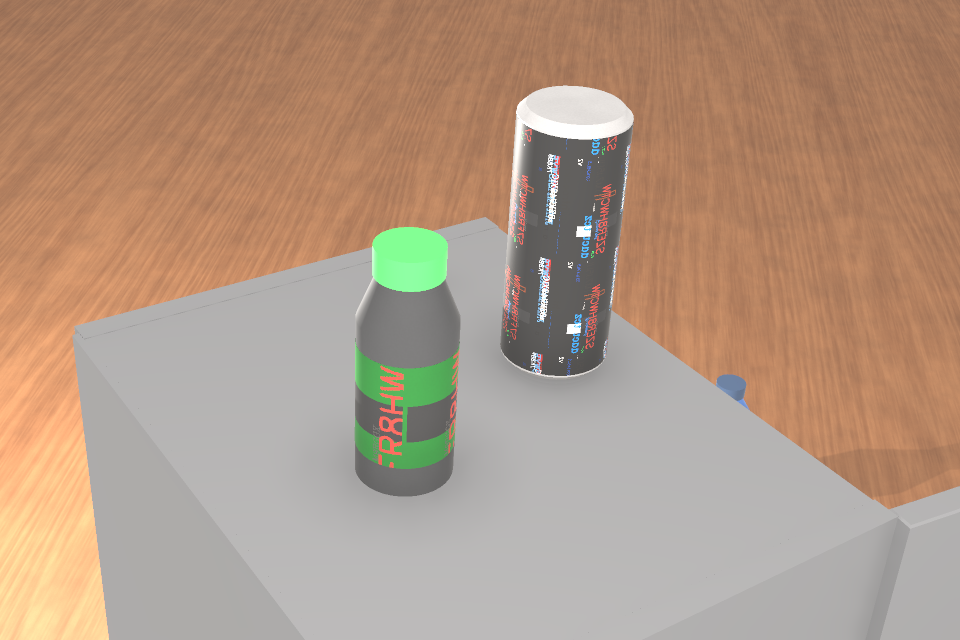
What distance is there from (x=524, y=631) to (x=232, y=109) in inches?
74.78

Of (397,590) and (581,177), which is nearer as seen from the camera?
(397,590)

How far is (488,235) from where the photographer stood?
80.1 centimetres

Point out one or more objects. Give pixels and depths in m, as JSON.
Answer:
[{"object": "bottle", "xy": [406, 366], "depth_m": 0.560}]

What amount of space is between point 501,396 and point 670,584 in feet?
0.47

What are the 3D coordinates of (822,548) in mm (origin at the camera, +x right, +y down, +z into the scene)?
(142, 95, 579)

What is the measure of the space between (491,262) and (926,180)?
5.316ft

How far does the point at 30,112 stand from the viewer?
7.440 ft

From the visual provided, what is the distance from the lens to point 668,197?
212.0 cm

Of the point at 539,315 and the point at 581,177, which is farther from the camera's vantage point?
the point at 539,315

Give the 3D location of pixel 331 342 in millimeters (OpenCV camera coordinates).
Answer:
(-74, 11, 696)

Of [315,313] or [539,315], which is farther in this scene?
[315,313]

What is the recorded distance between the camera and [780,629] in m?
0.59

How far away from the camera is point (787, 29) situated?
2801 mm

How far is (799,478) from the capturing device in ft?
2.04

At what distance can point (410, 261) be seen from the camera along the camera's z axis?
544mm

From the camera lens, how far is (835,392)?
1687mm

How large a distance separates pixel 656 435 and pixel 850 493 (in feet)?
0.29
